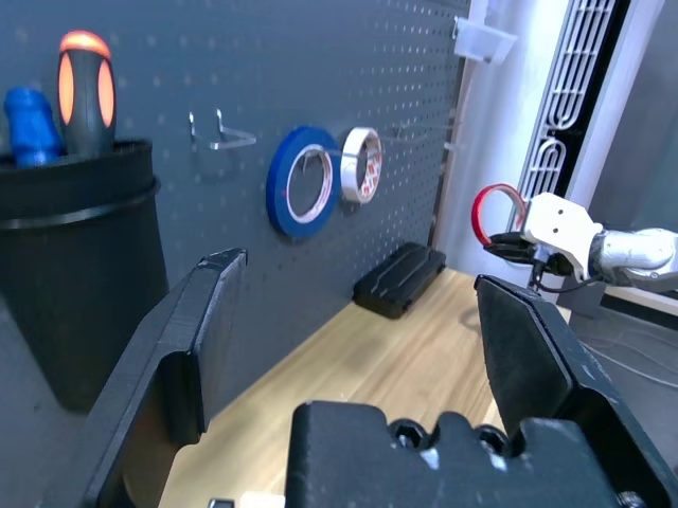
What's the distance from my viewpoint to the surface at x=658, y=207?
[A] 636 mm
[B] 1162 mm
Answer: [B] 1162 mm
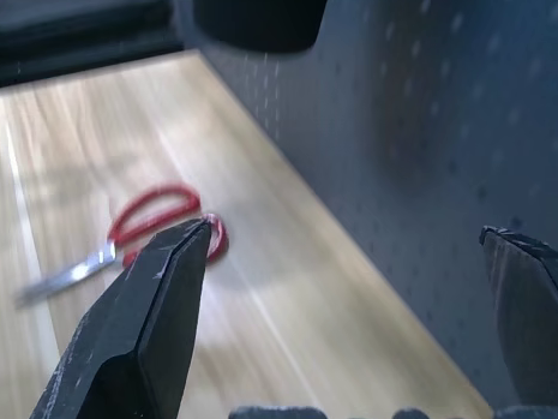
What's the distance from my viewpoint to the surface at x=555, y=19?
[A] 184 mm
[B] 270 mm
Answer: [A] 184 mm
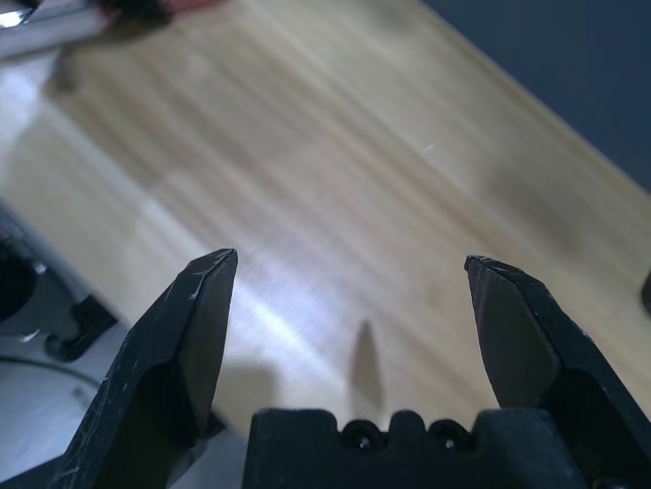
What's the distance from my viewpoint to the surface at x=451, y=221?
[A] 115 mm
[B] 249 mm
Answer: [B] 249 mm
